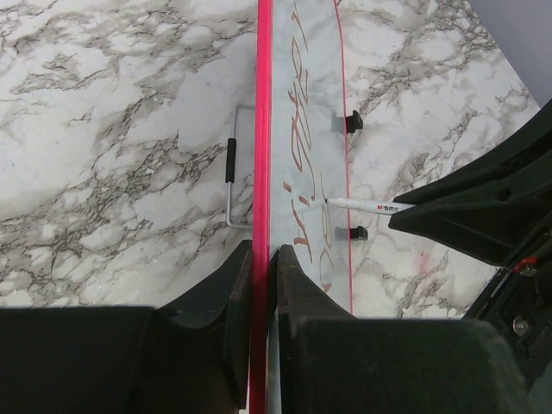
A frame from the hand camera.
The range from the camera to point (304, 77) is 22.0 cm.
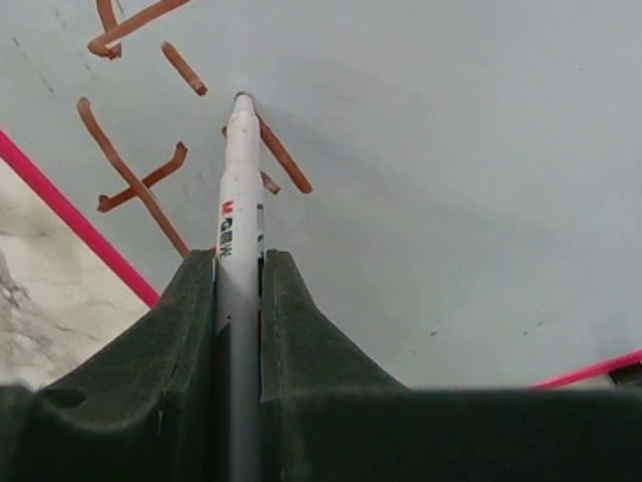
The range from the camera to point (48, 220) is 37.4 cm.
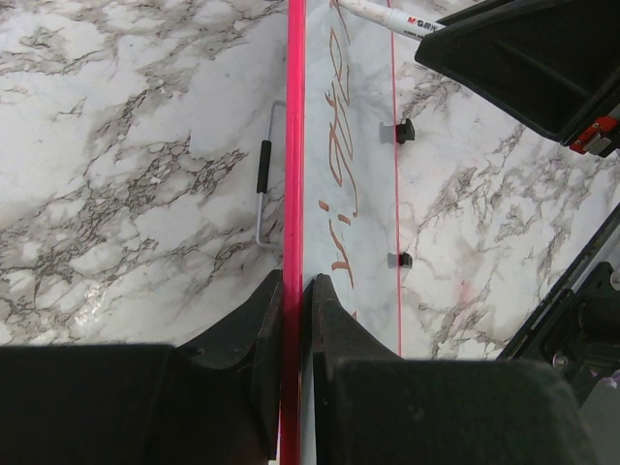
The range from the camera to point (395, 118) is 45.3 cm.
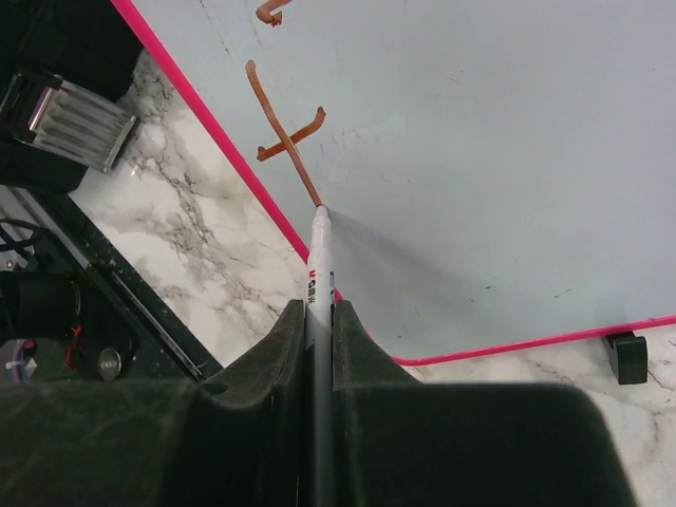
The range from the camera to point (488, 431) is 3.3 cm.
